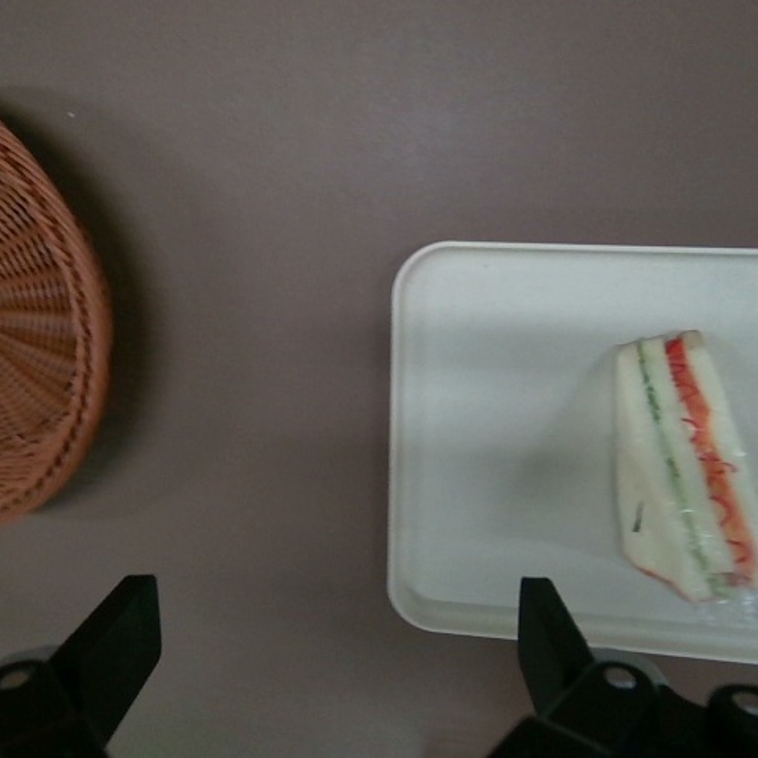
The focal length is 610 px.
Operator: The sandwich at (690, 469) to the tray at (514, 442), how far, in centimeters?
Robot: 10.8 cm.
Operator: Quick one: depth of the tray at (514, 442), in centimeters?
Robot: 39.2 cm.
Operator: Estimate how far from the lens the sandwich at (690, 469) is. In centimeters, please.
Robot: 31.5 cm.
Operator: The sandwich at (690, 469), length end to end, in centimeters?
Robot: 14.7 cm.
